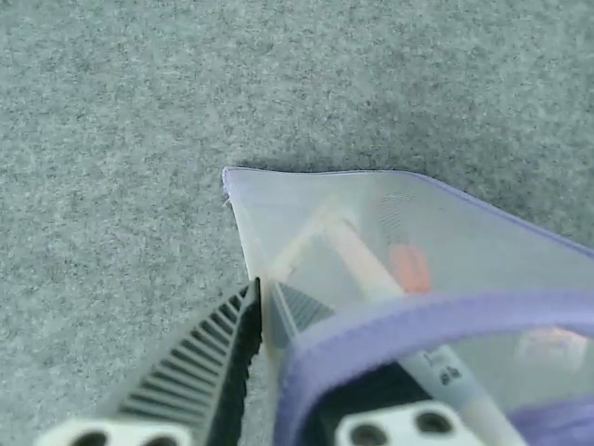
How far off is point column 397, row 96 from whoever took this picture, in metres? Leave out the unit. 0.297
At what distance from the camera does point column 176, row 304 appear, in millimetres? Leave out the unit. 273
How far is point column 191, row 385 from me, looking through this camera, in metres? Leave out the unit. 0.089
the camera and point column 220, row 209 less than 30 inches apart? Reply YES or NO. YES
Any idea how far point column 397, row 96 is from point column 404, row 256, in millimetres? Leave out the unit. 118
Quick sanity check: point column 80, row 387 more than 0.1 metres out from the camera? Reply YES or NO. YES
